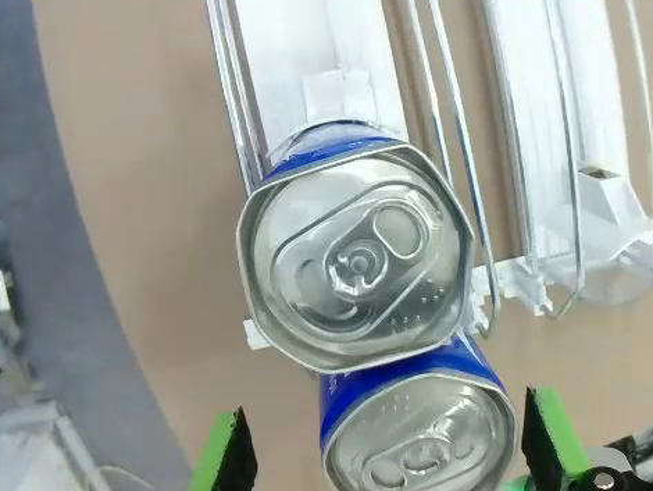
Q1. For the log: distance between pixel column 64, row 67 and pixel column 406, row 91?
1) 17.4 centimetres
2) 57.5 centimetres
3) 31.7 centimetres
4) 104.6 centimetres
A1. 1

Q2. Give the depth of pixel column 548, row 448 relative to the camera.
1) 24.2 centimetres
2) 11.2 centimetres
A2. 2

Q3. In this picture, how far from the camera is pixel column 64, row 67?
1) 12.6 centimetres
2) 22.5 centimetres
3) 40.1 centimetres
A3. 2

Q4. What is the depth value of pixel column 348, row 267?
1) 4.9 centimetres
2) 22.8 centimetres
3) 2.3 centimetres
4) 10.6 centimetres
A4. 4

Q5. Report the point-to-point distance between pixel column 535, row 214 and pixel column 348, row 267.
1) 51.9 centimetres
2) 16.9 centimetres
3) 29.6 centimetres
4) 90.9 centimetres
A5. 2

